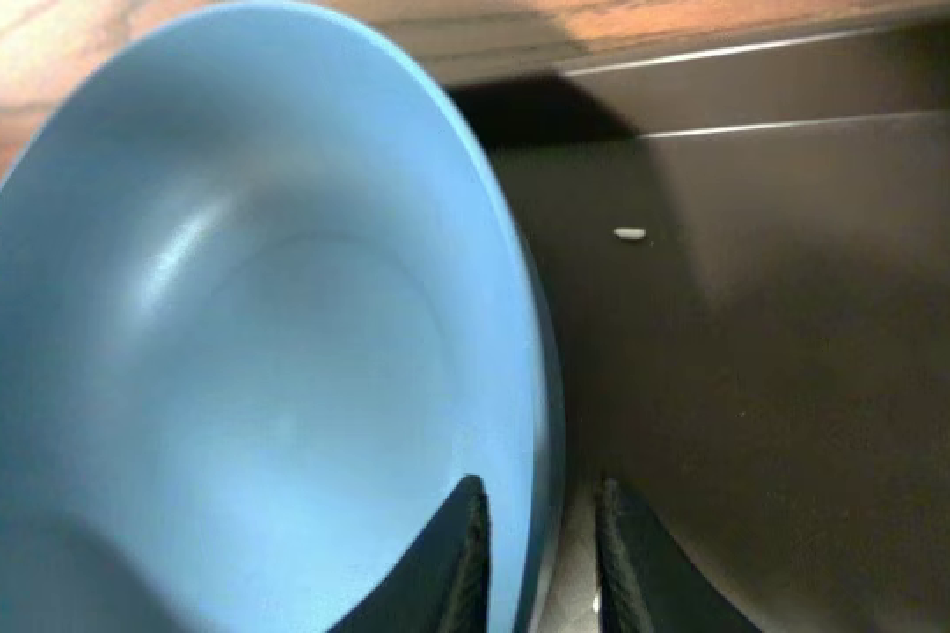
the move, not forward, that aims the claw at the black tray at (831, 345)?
Right by 5.9 cm, up by 1.9 cm.

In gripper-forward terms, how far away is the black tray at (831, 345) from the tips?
Approximately 2.9 cm.

